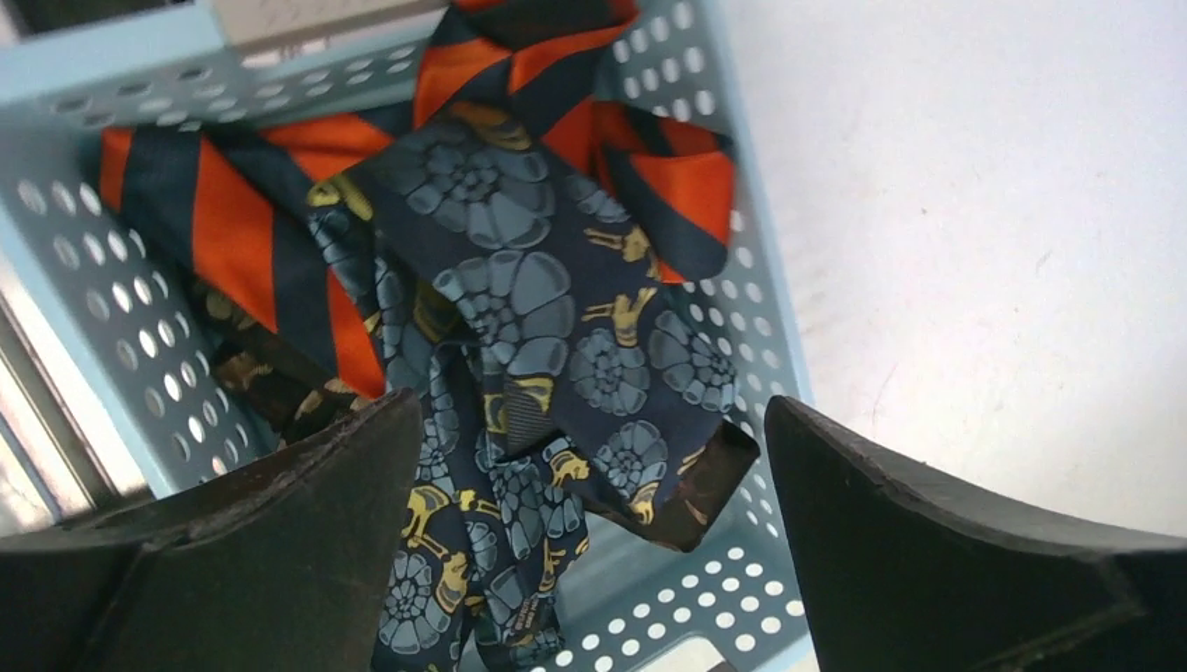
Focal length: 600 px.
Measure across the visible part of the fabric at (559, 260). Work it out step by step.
Actual size ≈ 19.3 cm
Edge pixels: (273, 426), (730, 162)
Apparent size = √((730 − 273)² + (426 − 162)²) = 528 px
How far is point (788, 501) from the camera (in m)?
0.130
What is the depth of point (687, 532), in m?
0.281
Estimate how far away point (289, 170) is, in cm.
20.8
